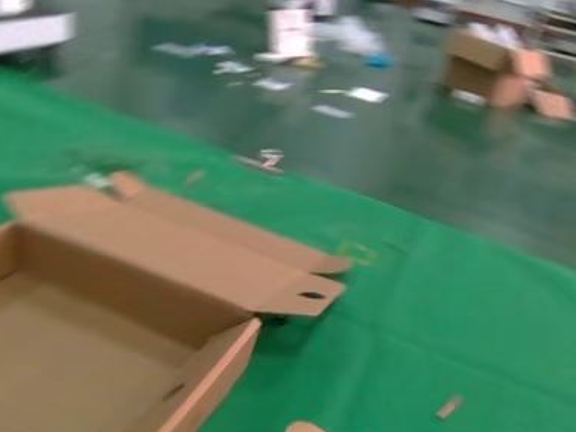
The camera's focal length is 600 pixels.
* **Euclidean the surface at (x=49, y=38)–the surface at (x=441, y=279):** 294.8 centimetres
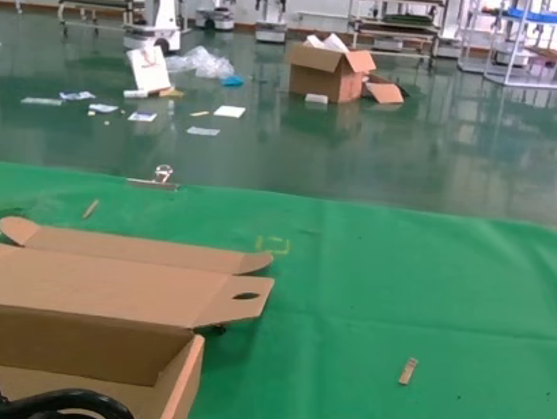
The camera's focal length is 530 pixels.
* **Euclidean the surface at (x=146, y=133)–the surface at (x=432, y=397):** 317.8 centimetres
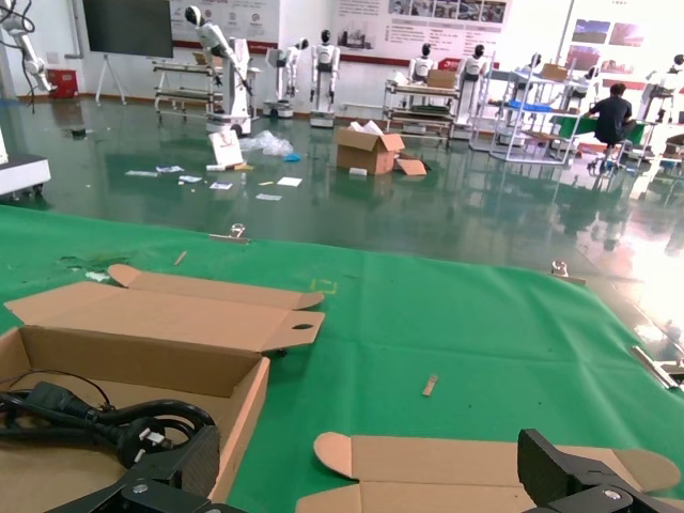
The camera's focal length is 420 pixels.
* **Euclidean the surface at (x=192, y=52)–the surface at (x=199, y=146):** 193.7 centimetres
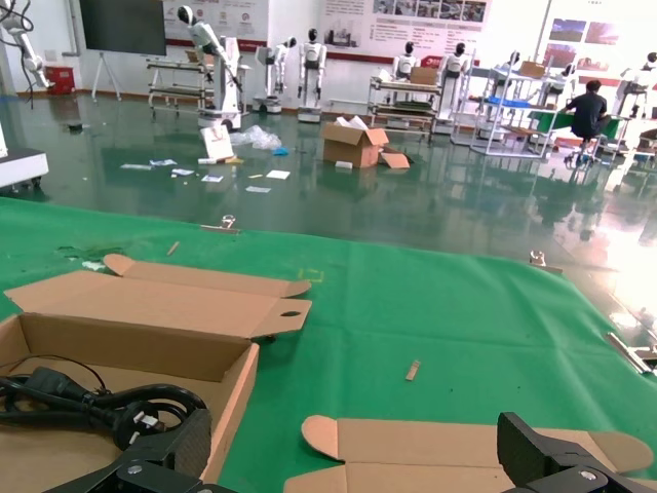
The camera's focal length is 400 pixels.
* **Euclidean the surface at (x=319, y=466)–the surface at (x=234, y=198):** 307.7 centimetres
